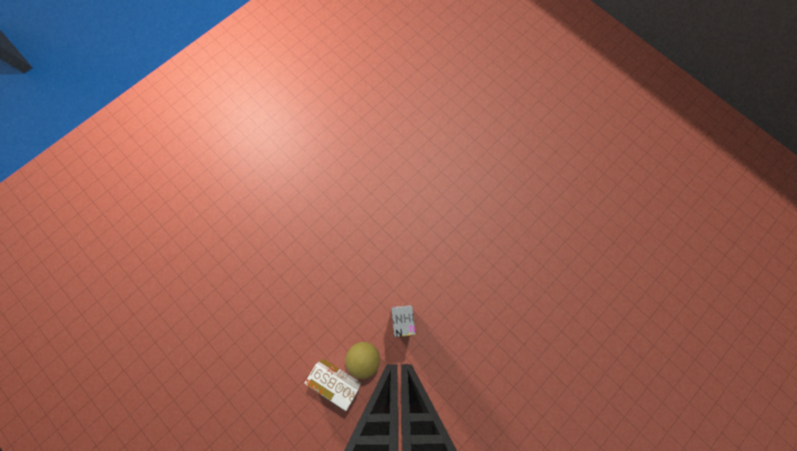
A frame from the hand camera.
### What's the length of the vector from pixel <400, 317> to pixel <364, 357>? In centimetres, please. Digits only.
8.4

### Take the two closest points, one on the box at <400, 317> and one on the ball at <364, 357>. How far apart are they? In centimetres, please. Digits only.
3.3

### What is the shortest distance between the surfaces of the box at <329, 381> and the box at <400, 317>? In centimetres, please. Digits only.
8.4

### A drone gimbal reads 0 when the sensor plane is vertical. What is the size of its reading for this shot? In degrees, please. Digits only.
77

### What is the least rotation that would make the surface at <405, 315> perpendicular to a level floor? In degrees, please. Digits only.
90

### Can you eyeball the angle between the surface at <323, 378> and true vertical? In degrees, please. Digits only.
90

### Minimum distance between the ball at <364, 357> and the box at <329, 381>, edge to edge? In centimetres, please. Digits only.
0.7

